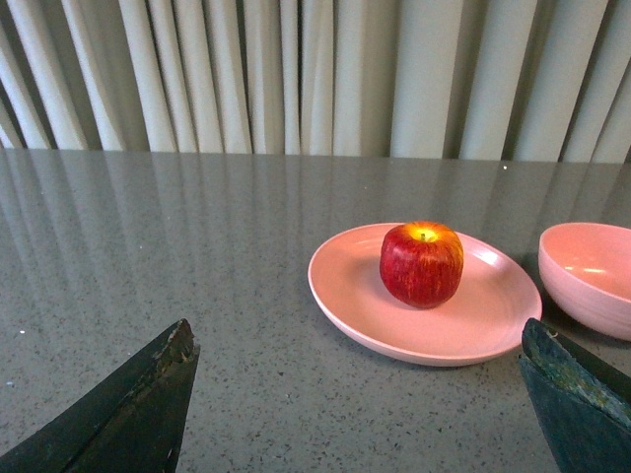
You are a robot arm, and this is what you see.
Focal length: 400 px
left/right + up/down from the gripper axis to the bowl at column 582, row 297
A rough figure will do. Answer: 7in right, 4in down
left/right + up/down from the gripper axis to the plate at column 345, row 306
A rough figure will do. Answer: 1in right, 6in down
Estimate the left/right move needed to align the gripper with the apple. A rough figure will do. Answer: 3in right
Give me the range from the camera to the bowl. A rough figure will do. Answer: 11in
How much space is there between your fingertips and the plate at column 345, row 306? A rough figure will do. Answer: 9in
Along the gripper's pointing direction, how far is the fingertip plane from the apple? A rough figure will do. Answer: 7in
